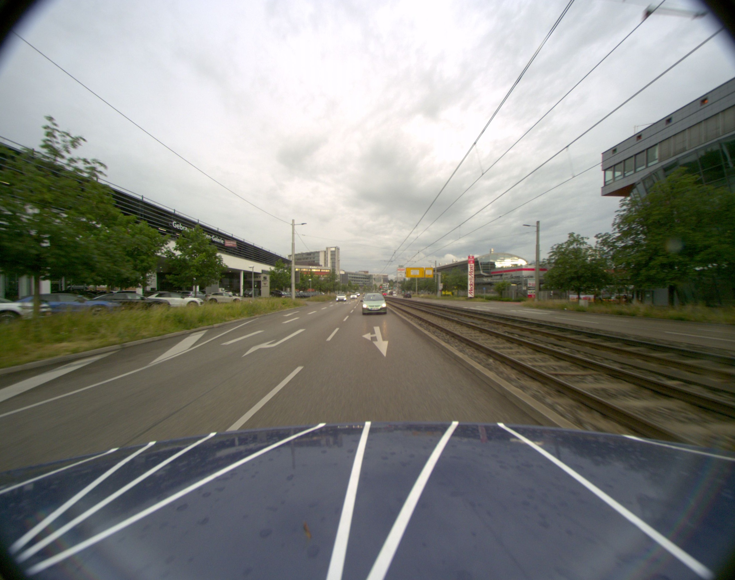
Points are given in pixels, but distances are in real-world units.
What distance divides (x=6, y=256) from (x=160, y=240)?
15861 mm

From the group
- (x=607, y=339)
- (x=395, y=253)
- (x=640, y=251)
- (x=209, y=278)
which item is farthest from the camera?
(x=395, y=253)

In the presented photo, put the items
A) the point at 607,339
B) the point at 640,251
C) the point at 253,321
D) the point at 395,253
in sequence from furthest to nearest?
the point at 395,253
the point at 640,251
the point at 253,321
the point at 607,339

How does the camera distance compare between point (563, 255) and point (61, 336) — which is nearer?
point (61, 336)

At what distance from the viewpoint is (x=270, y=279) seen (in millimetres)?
52825

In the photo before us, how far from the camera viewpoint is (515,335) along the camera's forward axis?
932 centimetres

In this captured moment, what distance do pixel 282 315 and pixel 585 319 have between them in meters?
22.0

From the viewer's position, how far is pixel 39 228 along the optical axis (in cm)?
709

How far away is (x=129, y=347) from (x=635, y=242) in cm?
3242

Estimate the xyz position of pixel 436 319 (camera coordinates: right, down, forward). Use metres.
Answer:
(4.24, 1.64, 16.16)

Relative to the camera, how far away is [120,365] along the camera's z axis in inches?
261

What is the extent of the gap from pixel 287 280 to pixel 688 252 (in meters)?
56.7

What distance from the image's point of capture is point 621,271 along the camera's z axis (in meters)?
20.7

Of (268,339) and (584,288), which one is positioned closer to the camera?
(268,339)

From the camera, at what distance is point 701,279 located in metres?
17.6

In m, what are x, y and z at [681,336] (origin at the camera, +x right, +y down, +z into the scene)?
(12.85, 1.77, 10.60)

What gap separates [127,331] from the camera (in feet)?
31.9

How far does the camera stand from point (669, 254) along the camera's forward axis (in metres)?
17.7

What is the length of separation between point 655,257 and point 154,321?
30.6m

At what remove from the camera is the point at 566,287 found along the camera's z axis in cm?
2686

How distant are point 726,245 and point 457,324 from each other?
20.0 meters

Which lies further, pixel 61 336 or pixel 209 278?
pixel 209 278

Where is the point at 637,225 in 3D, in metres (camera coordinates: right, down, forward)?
(19.60, -4.95, 18.84)
